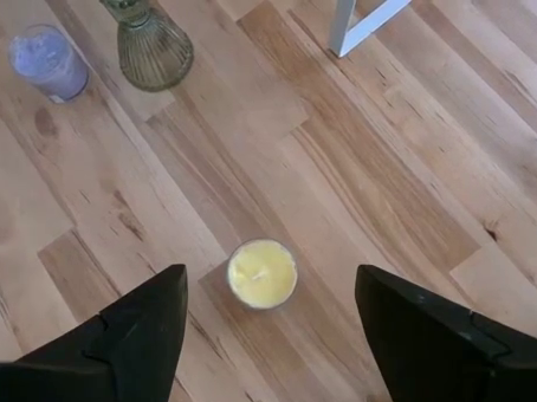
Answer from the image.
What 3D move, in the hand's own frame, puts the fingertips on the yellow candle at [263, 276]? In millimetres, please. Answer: It's 3 millimetres to the right, 83 millimetres down and 147 millimetres forward in the gripper's frame.
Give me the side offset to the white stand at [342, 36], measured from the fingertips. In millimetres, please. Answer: That's 70 millimetres to the right.
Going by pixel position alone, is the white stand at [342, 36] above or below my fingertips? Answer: The white stand at [342, 36] appears above the fingertips in the picture.
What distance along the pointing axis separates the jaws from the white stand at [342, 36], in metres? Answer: 0.252 metres.
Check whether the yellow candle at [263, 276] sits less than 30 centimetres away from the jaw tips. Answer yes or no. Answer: Yes
